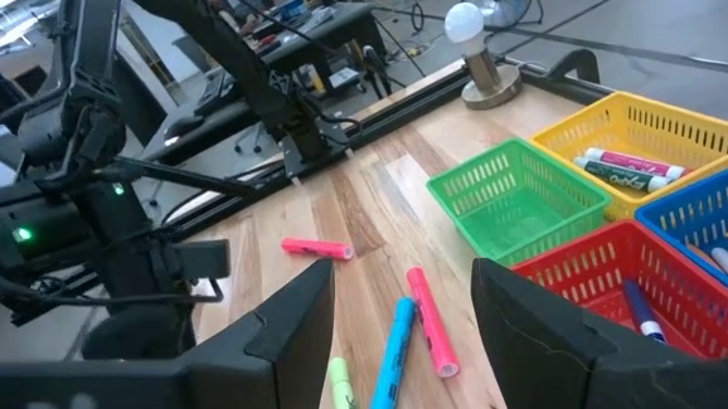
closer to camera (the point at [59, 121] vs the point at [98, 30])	point at [59, 121]
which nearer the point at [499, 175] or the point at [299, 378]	point at [299, 378]
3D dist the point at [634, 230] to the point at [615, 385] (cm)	28.7
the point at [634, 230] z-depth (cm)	29.1
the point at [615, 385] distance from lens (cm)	5.4
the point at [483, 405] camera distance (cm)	29.3
